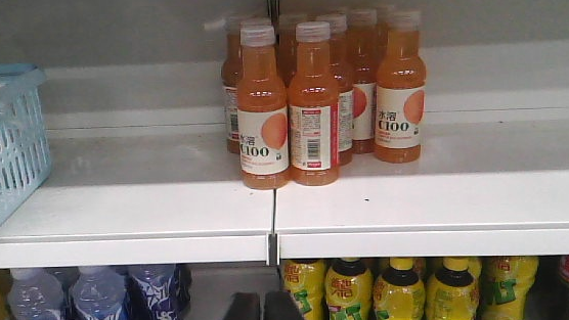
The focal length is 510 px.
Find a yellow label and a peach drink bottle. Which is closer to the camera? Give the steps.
Yellow label: pixel (302, 277), depth ~ 72.8 cm
Peach drink bottle: pixel (314, 91), depth ~ 60.4 cm
Comparison: 60.4 < 72.8
Closer to the camera: peach drink bottle
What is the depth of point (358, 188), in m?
0.640
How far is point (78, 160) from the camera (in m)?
0.783
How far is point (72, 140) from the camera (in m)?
0.867
